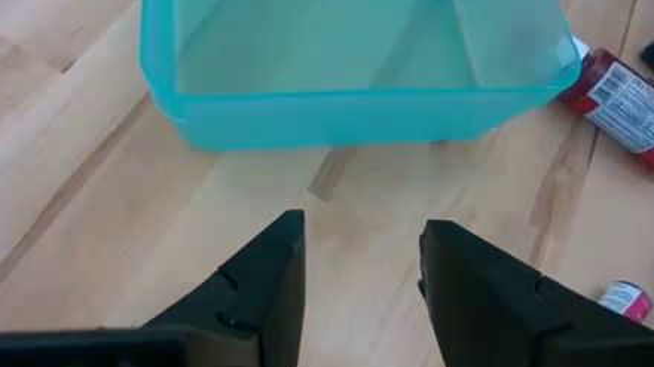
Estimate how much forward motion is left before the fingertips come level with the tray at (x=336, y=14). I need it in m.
approx. 0.195 meters

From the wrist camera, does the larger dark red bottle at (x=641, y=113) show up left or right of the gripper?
right

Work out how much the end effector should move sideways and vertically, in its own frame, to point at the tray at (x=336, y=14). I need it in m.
left by 0.004 meters, then up by 0.034 meters

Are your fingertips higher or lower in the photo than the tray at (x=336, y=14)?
lower

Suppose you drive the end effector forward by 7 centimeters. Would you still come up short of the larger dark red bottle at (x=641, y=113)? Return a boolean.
true

